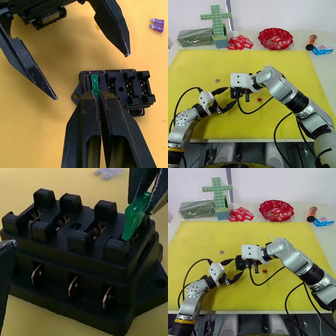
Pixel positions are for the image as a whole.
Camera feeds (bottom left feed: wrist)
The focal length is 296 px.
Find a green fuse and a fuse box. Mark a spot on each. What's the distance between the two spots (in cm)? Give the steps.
Green fuse: pixel (134, 217), depth ≈ 11.3 cm
Fuse box: pixel (83, 261), depth ≈ 11.9 cm
Offset across the image ≈ 2.6 cm
Depth offset = 11.9 − 11.3 = 0.6 cm
Distance = √(offset across the image² + depth offset²) = √(2.6² + 0.6²) = 2.7 cm
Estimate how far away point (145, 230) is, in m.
0.124
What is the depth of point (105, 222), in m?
0.133
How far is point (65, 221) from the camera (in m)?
0.139
